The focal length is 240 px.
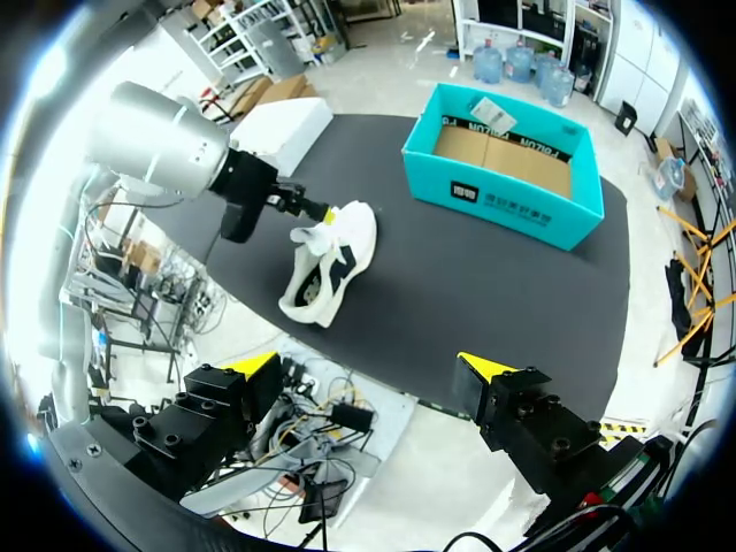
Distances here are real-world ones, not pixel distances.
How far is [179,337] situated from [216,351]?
1.748 feet

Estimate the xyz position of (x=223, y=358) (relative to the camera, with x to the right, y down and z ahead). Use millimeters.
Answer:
(-1044, 621, 1438)

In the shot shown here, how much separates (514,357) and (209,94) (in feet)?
19.824

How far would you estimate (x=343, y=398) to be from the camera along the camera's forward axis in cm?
106.9

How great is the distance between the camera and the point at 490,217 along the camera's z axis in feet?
1.547

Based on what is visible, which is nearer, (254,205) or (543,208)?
(254,205)

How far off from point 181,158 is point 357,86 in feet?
8.708

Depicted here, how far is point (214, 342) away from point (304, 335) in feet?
4.781

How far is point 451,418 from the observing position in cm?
99.2

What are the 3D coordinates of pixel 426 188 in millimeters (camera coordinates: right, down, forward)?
(119, -177, 488)

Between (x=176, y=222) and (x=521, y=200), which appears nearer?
(x=521, y=200)

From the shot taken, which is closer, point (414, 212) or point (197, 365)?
point (414, 212)

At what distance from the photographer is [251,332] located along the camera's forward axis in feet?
4.719

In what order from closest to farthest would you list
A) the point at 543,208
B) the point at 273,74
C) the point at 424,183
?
the point at 543,208
the point at 424,183
the point at 273,74

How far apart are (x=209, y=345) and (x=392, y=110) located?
242.6cm

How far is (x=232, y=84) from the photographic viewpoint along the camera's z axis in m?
3.315

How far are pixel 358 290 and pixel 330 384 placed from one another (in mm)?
800

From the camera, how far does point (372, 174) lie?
0.607 m

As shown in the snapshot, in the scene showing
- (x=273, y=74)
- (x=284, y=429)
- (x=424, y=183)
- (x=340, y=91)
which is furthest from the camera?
(x=273, y=74)

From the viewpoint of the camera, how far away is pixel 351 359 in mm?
480

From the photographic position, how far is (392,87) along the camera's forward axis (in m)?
1.914

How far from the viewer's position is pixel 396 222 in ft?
1.789

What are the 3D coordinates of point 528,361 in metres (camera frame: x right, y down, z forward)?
(0.313, 0.178, 0.382)
